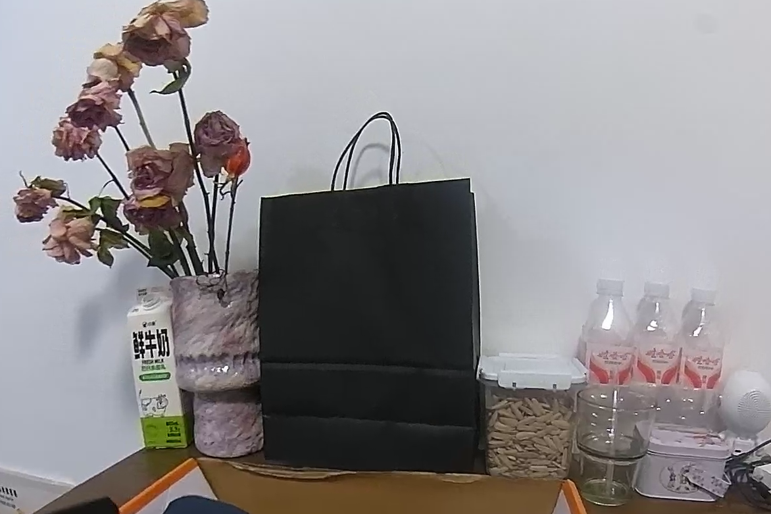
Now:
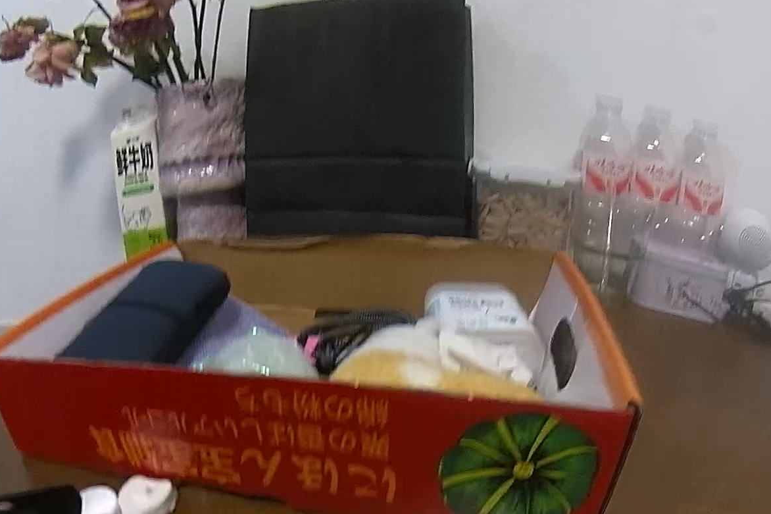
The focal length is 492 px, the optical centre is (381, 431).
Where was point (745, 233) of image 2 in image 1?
[744, 401]
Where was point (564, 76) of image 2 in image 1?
[566, 260]
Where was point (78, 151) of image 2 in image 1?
[94, 320]
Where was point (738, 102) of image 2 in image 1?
[733, 261]
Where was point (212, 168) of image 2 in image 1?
[227, 367]
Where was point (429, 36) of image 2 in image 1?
[436, 238]
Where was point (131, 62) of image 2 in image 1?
[146, 242]
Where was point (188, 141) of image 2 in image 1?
[203, 338]
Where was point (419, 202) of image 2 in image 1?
[430, 411]
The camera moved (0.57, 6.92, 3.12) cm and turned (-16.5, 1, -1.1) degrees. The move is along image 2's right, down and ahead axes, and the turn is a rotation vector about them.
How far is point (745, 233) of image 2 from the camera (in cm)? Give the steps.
In image 1: (744, 401)
Lens distortion: too large to triangulate
Depth by eye ≈ 42.1 cm
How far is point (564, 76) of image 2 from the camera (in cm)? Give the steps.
In image 1: (566, 260)
Lens distortion: too large to triangulate
Depth by eye ≈ 43.8 cm
